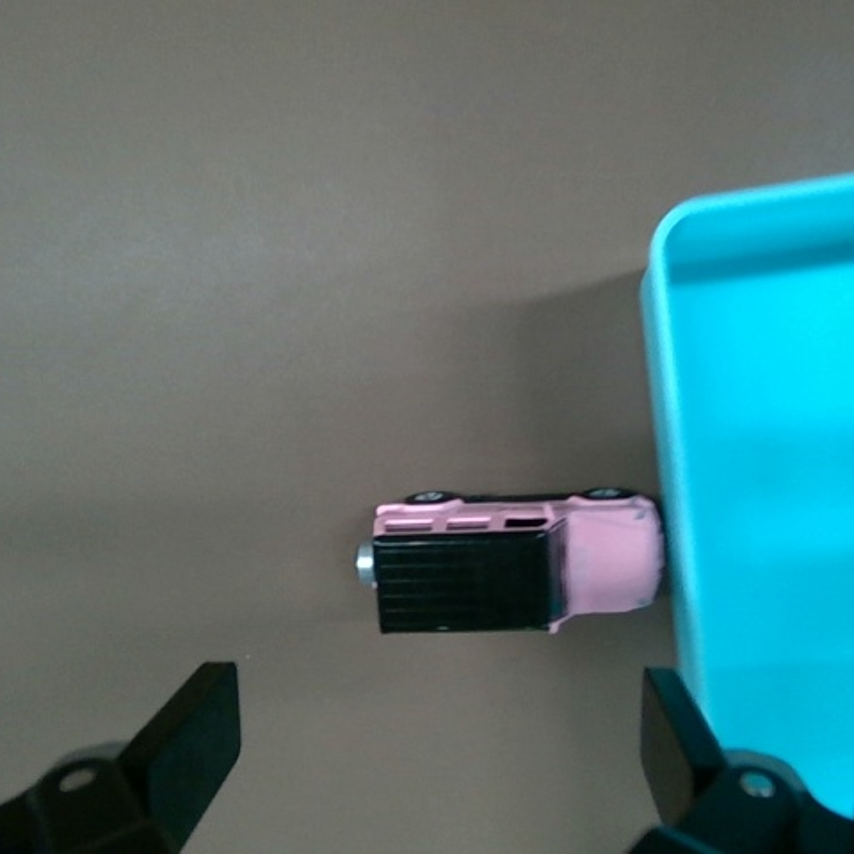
How far is the turquoise bin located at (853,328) from the end effector fingertips?
A) 9.6 inches B) 6.0 inches
=> A) 9.6 inches
How far is the pink jeep toy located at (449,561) from the end effector fingertips?
A) 4.2 inches B) 6.6 inches
=> A) 4.2 inches
